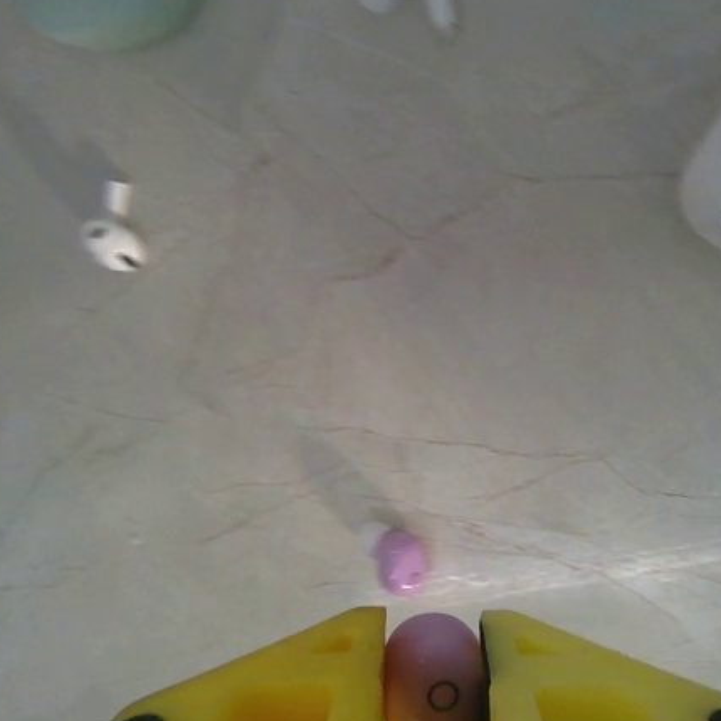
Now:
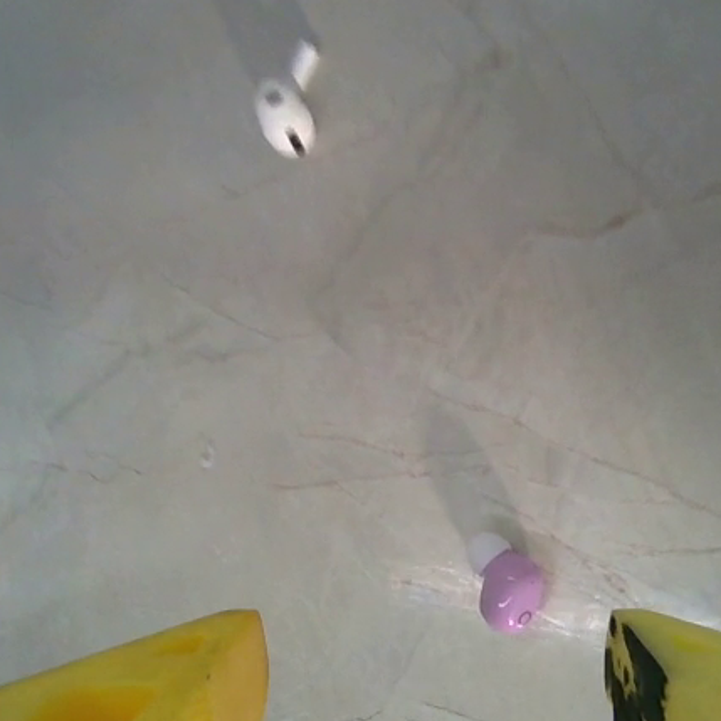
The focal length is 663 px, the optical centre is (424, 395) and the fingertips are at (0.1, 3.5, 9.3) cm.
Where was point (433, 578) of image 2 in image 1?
[342, 573]
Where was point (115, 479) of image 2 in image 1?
[62, 582]
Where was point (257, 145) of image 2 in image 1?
[99, 269]
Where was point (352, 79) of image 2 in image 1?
[161, 199]
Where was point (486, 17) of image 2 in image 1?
[248, 131]
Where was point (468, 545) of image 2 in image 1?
[359, 538]
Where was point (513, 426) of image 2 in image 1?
[364, 434]
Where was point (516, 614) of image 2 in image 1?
[408, 578]
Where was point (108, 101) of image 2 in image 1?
out of view
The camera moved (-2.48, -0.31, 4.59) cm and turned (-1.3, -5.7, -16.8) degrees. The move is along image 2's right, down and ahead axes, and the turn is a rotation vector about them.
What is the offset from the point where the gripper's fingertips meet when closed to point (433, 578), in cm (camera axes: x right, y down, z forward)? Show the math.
In image 1: (342, 573)
Lens distortion: small
Without the rotation = (342, 573) rotated by (1.3, 5.7, 16.8) degrees = (363, 534)
Shift in x = 363 - 433 = -70 px
Pixels from centre = 363 - 424 = -61 px
Depth = (focal length × move right - pixels from centre × move ahead) / shift = (663 × (-2.48) - (-61) × 4.59) / (-70) = (-1644.24 - (-279.99)) / (-70) = -1364.25 / (-70) = 19.5 cm
Right of the camera = (x - centre x) × depth / focal length = (433 - 424) × 19.5 / 663 = 0.3 cm
Down from the camera = (y - centre y) × depth / focal length = (578 - 395) × 19.5 / 663 = 5.4 cm
Offset = (right, down, depth) - fingertips = (0.3, 5.4, 19.5) - (0.1, 3.5, 9.3) = (0.2, 1.9, 10.2) cm
Between the fingers? no
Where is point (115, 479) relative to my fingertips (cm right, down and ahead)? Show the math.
In image 1: (62, 582)
Lens distortion: small
Without the rotation = (62, 582) rotated by (1.3, 5.7, 16.8) degrees = (110, 460)
Shift in y = 460 - 479 = -19 px
Pixels from centre = 460 - 395 = 65 px
Depth = (focal length × move down - pixels from centre × move ahead) / shift = (663 × (-0.31) - 65 × 4.59) / (-19) = (-205.53 - 298.35) / (-19) = -503.88 / (-19) = 26.5 cm
Right of the camera ≈ -12.5 cm
Down from the camera ≈ 3.4 cm
Offset = (right, down, depth) - fingertips = (-12.5, 3.4, 26.5) - (0.1, 3.5, 9.3) = (-12.6, -0.1, 17.2) cm
Between the fingers? no
